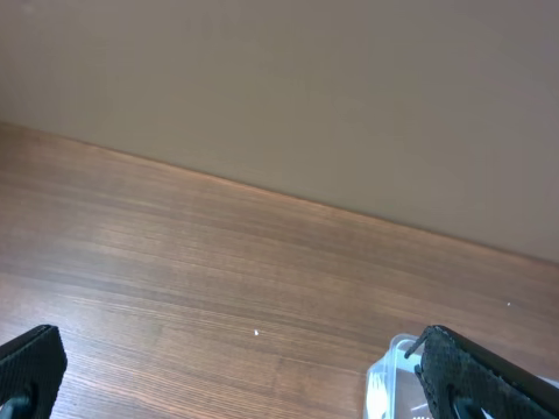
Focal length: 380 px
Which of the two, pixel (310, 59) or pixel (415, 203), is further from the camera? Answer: pixel (415, 203)
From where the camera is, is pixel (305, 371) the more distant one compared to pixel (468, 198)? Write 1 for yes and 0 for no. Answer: 0
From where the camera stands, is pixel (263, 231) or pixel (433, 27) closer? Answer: pixel (433, 27)
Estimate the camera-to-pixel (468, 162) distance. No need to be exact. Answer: about 57 centimeters
